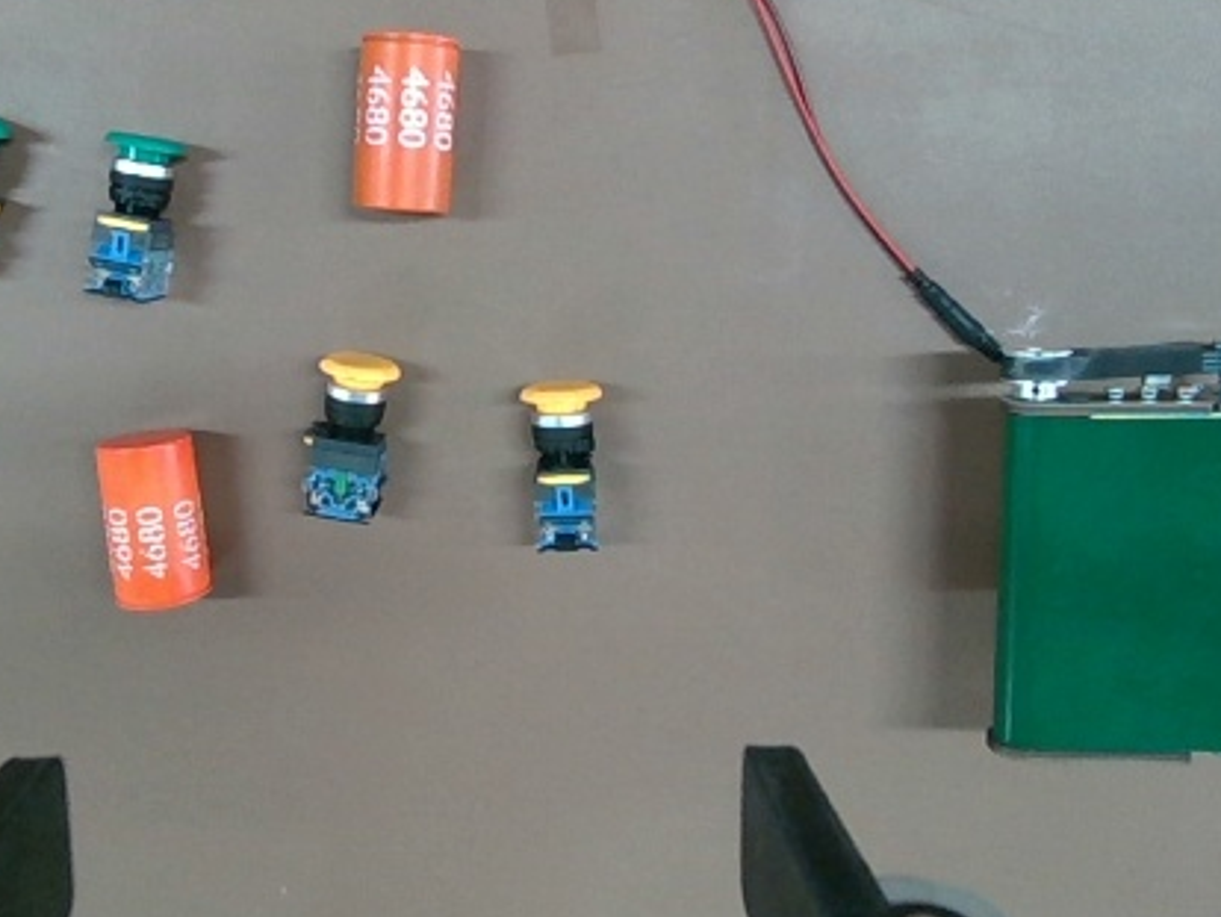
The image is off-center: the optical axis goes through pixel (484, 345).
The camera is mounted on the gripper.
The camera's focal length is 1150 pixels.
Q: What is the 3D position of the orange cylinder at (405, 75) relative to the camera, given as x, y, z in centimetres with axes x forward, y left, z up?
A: (51.1, 3.5, 12.1)
